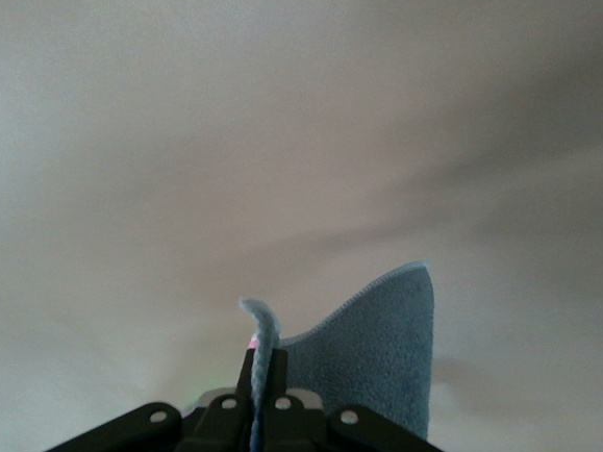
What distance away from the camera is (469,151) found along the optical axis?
0.326 meters

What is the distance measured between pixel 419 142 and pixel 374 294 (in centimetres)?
18.7

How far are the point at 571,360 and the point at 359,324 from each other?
1.302ft

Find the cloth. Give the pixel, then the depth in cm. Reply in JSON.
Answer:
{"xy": [386, 340], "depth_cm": 17.2}

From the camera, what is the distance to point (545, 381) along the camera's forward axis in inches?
18.41

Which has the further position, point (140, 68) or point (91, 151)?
point (91, 151)

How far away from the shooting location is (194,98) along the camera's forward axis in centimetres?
33.7

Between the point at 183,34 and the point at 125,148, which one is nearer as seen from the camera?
the point at 183,34

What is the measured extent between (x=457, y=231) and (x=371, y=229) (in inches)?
3.09

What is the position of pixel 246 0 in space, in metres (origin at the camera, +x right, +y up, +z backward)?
(-0.040, 0.162, -0.288)

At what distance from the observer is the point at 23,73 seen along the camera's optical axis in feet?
1.149

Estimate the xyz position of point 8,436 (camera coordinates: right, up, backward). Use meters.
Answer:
(-0.645, -0.465, -0.870)

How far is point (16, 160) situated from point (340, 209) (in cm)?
33.8

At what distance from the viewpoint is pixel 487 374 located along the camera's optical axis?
479 millimetres

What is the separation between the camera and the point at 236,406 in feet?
0.379

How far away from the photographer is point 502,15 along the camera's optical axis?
0.880 ft

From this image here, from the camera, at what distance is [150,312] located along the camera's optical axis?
1.692 feet

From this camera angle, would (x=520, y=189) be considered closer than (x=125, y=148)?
Yes
